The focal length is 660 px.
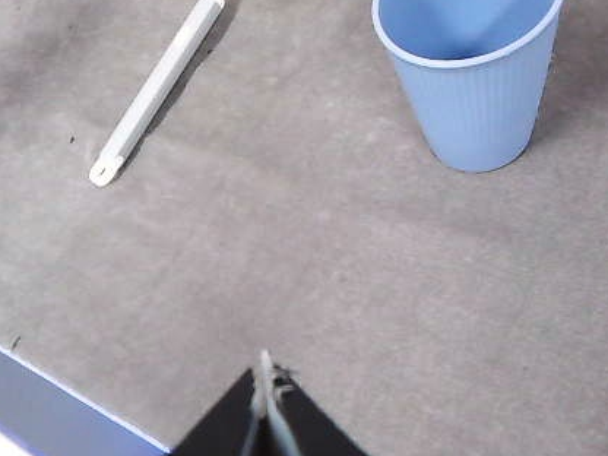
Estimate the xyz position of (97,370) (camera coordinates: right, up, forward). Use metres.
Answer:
(-0.123, -0.085, 0.384)

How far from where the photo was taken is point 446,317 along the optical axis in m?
0.344

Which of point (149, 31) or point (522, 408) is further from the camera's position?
point (149, 31)

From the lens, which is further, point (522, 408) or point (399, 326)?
point (399, 326)

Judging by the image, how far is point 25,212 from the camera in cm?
46.0

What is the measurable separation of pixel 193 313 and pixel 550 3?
0.245 meters

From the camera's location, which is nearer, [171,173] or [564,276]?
[564,276]

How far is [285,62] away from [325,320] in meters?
0.193

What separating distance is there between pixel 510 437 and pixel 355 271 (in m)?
0.117

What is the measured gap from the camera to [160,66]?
0.478m

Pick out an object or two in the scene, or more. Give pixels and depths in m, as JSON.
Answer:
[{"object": "cup", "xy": [472, 41], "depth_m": 0.377}, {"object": "brush", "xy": [174, 56], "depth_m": 0.479}]

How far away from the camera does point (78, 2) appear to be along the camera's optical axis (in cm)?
55.3

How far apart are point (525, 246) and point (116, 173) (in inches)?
10.64

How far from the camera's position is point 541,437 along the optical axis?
0.306 meters

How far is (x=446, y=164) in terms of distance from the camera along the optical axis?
1.271 feet

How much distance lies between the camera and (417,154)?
0.396 m

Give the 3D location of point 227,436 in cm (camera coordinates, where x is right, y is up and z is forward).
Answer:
(-1.2, -3.2, 9.8)

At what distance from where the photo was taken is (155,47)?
0.502 m
